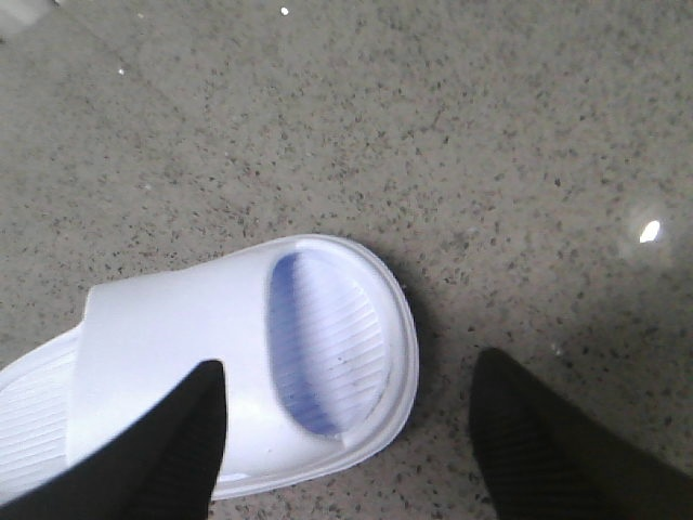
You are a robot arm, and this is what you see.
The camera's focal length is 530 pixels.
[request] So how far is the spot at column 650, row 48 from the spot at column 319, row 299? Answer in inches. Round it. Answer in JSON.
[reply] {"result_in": 6}
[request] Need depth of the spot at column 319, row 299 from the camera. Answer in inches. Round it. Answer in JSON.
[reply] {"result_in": 9}
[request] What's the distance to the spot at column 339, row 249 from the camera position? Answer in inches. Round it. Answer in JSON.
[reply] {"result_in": 8}
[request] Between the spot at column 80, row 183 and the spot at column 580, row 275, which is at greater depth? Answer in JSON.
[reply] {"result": "spot at column 80, row 183"}
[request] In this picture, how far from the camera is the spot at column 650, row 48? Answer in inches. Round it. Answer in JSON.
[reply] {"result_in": 8}
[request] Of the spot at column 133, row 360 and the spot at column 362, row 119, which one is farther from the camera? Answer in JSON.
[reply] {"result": "spot at column 362, row 119"}
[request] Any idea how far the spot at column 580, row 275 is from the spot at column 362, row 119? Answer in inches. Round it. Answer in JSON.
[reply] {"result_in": 5}
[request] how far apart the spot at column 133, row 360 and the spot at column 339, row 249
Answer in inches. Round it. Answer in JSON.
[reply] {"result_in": 3}
